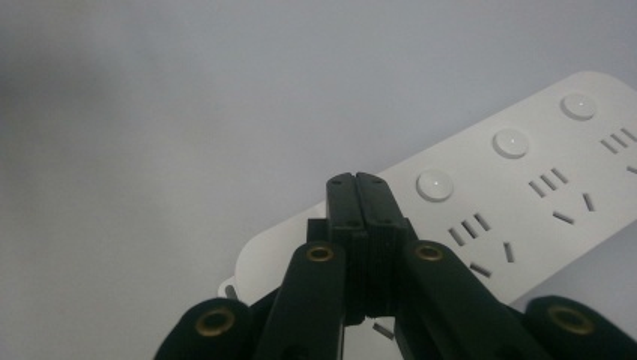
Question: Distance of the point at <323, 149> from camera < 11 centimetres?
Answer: nope

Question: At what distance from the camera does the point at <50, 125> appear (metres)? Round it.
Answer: Roughly 0.20 metres from the viewpoint.

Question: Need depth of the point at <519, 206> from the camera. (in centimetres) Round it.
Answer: Maybe 13 centimetres.

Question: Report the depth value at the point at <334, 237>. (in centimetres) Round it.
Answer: Its depth is about 7 centimetres.

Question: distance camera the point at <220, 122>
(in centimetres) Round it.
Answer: Close to 20 centimetres.

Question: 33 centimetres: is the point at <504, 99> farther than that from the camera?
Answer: nope

